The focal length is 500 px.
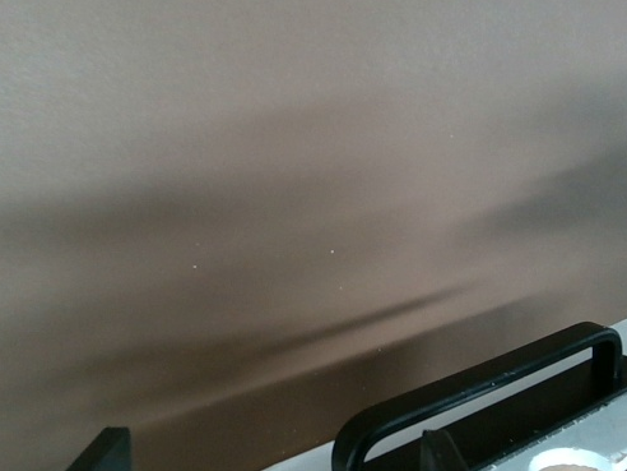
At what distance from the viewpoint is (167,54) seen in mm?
275

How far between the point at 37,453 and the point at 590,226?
0.497m

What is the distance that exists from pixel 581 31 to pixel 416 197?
21.9 centimetres

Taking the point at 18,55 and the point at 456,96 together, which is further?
the point at 456,96

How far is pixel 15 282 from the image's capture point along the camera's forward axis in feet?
0.848

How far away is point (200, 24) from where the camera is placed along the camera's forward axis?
0.280 m

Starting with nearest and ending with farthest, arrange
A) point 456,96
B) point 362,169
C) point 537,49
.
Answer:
point 362,169, point 456,96, point 537,49

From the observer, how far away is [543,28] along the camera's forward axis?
0.407m

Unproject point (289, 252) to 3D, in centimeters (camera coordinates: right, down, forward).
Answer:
(-1.6, 1.1, 33.3)

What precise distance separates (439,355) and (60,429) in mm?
290

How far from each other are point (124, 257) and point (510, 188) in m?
0.314

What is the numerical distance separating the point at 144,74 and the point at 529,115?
0.310m

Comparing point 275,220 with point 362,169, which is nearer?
point 275,220

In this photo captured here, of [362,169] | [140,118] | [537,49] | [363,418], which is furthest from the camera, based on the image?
[537,49]

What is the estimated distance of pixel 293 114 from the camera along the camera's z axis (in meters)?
0.316

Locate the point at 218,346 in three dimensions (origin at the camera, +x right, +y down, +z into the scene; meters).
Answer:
(-0.062, 0.073, 0.321)

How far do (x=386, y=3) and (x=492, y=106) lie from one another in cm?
12.3

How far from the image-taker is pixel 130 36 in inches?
10.41

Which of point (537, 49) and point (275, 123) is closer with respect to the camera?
point (275, 123)

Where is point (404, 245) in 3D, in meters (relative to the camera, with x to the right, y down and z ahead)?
(0.069, 0.008, 0.379)

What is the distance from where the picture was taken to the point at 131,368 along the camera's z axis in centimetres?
29.6

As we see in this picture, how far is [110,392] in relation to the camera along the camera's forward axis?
0.292 metres

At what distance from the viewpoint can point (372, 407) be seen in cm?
20.2
